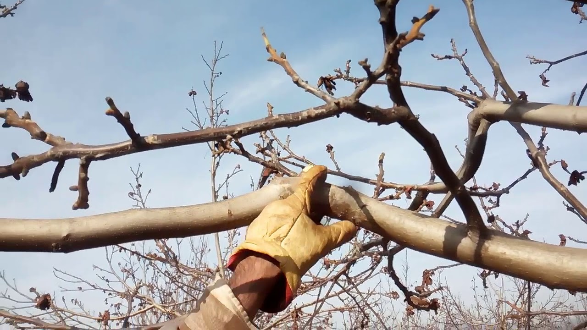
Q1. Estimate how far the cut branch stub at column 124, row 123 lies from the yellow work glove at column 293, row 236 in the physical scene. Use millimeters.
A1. 280 mm.

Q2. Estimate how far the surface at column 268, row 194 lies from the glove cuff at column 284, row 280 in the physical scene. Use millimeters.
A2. 144 mm.

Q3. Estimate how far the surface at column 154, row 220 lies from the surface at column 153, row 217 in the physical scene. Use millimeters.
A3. 4 mm.

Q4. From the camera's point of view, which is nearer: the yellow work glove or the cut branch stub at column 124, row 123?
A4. The cut branch stub.

